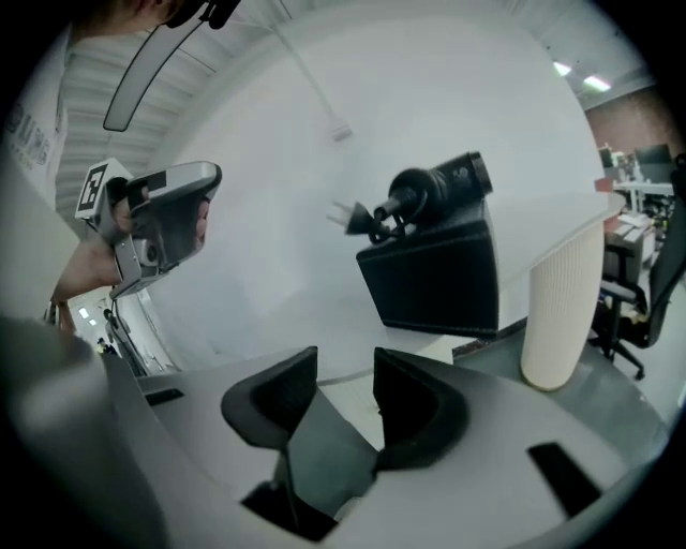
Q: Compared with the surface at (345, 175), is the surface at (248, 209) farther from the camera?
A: Yes
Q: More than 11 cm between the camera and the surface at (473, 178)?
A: Yes
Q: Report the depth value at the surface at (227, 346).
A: 115.0 cm
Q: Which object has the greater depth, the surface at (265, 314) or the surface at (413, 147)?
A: The surface at (265, 314)
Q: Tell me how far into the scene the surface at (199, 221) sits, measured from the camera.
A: 14.9 cm
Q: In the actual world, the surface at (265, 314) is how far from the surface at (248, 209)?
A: 62.8 cm
